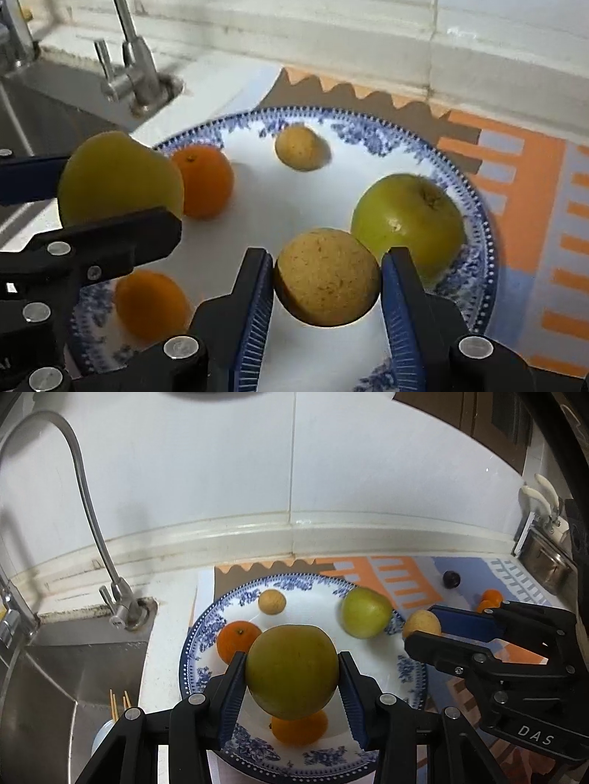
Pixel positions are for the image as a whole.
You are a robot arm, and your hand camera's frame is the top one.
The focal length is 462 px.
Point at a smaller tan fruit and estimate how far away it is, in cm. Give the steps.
Location: (302, 147)
Edges: (278, 133), (323, 166)
Size in pixels = √((323 − 278)² + (166 − 133)²) = 56 px
True size ≈ 3.3 cm
Depth = focal length × true size ÷ size in pixels = 462 × 3.3 ÷ 56 = 27.2 cm
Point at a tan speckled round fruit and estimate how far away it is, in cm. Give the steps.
Location: (328, 277)
Edges: (290, 242), (363, 316)
Size in pixels = √((363 − 290)² + (316 − 242)²) = 104 px
True size ≈ 2.6 cm
Depth = focal length × true size ÷ size in pixels = 462 × 2.6 ÷ 104 = 11.6 cm
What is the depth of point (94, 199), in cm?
14.4
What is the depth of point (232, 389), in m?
0.068
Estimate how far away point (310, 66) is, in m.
0.363
